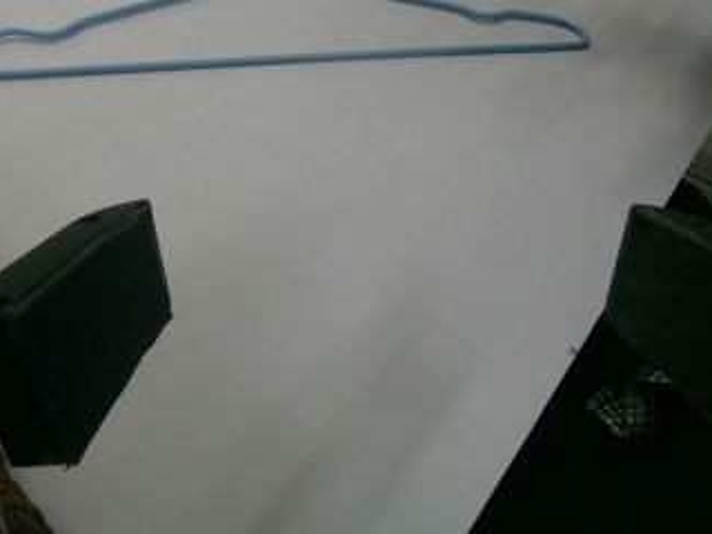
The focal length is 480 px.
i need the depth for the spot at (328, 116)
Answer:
26.0 centimetres
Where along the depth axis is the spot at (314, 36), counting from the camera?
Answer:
30.1 centimetres
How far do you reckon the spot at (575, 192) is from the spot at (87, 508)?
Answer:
23.9 centimetres
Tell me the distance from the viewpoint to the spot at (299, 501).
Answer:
15.3 centimetres
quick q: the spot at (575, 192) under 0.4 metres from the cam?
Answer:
Yes
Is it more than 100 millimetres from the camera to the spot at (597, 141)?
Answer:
Yes
